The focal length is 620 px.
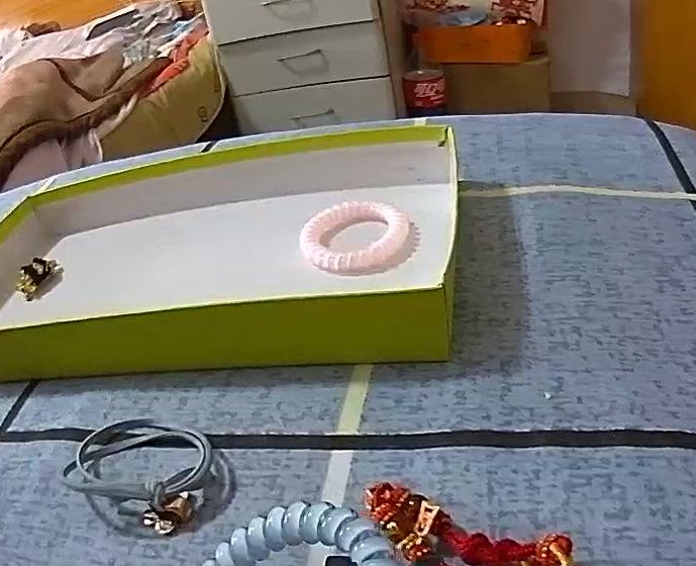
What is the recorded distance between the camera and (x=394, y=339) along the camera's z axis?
0.216 meters

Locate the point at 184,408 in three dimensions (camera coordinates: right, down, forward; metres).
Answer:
(-0.061, 0.045, 0.223)

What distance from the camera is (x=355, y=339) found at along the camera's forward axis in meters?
0.218

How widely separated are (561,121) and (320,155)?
0.163 meters

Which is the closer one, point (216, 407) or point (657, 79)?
point (216, 407)

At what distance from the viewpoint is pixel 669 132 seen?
14.05 inches

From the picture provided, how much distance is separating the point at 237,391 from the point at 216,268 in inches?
3.62

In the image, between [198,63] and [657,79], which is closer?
[657,79]

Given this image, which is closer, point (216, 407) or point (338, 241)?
point (216, 407)

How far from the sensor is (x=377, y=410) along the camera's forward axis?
0.673 ft

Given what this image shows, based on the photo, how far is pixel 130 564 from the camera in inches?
6.67

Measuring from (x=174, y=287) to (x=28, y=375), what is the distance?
0.081 metres

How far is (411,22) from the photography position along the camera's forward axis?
149.8cm

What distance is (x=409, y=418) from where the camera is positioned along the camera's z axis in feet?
0.654

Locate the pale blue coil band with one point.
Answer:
(263,544)

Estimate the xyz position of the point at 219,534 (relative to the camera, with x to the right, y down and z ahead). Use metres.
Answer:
(-0.040, 0.074, 0.174)

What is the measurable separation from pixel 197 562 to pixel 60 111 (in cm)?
103.7

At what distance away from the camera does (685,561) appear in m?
0.136

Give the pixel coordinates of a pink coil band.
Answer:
(359, 236)
